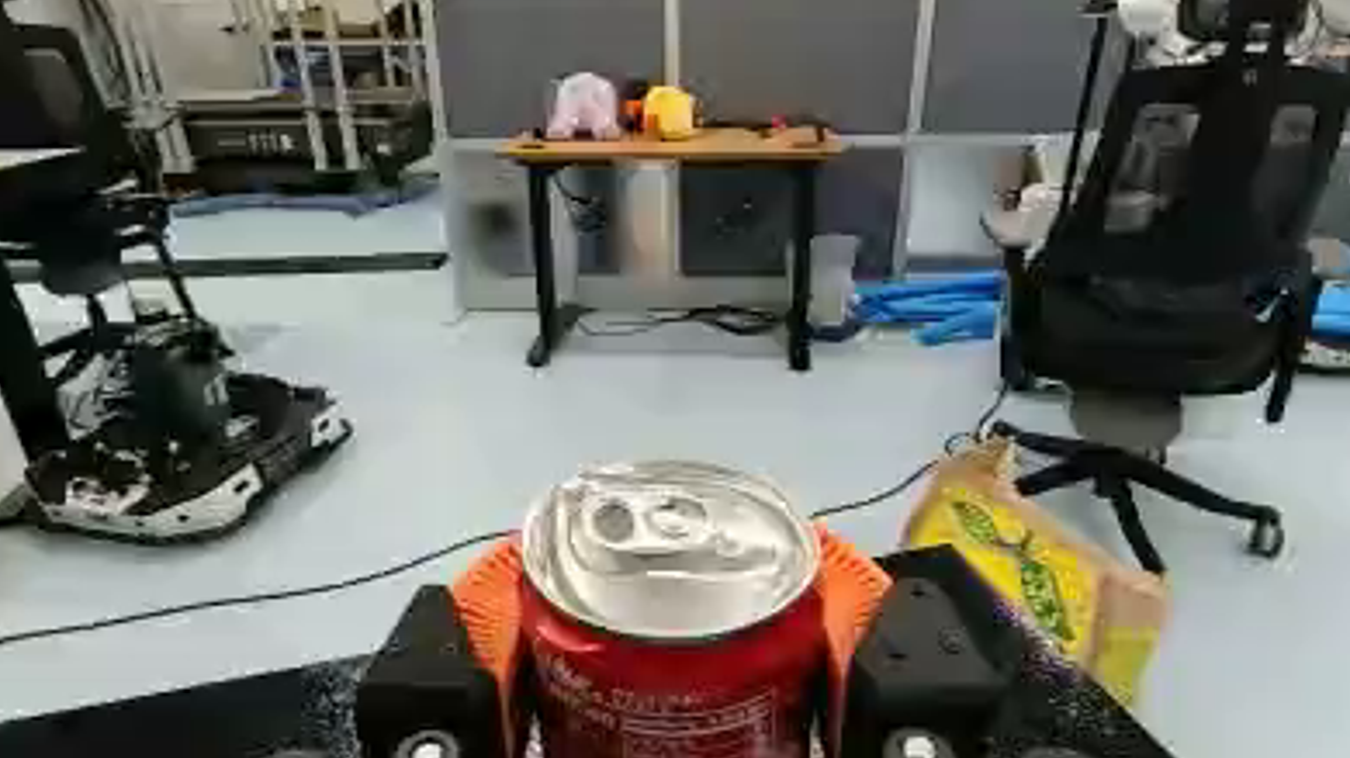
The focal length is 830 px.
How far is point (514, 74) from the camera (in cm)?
283.3
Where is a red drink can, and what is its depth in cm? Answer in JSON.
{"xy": [676, 628], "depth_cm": 13.4}
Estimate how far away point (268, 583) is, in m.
1.707
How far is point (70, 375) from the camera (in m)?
2.420
